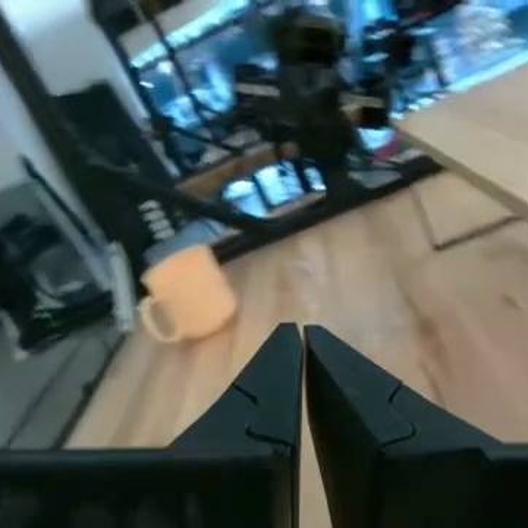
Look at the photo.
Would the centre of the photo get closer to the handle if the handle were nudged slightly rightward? Yes.
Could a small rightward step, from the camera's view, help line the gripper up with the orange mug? No.
